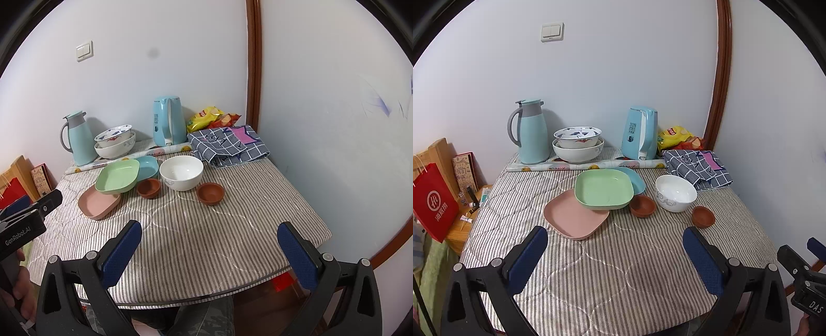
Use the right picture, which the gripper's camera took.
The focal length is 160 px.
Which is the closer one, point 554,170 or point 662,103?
point 554,170

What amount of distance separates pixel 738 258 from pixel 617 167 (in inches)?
18.44

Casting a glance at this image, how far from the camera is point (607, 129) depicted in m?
0.71

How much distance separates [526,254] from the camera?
0.07 m

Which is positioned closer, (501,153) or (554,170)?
(554,170)

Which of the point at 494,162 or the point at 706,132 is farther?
the point at 706,132

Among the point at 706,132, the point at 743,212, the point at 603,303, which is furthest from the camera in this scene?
the point at 706,132

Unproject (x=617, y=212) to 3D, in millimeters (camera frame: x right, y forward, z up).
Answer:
(-4, 407, -114)

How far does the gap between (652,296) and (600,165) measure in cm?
43.4

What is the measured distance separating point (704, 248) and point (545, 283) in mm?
290

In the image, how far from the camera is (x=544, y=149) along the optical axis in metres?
0.58

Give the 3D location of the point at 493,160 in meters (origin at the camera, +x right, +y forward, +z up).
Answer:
(-0.636, 0.642, 0.053)

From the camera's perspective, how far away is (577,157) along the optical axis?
0.54 metres

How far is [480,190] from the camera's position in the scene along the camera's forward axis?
634 millimetres

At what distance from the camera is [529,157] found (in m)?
0.55

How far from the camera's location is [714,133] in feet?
2.52

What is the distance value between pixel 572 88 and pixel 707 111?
27.07 inches

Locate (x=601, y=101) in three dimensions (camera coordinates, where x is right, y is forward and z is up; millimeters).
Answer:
(-73, 643, 285)

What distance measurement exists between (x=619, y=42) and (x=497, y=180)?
0.71 meters

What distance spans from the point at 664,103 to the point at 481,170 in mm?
1004

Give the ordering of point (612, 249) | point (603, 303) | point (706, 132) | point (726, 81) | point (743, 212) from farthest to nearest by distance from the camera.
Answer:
1. point (706, 132)
2. point (726, 81)
3. point (743, 212)
4. point (612, 249)
5. point (603, 303)

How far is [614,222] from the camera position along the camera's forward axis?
14.96 inches

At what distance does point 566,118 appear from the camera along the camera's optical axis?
647 mm
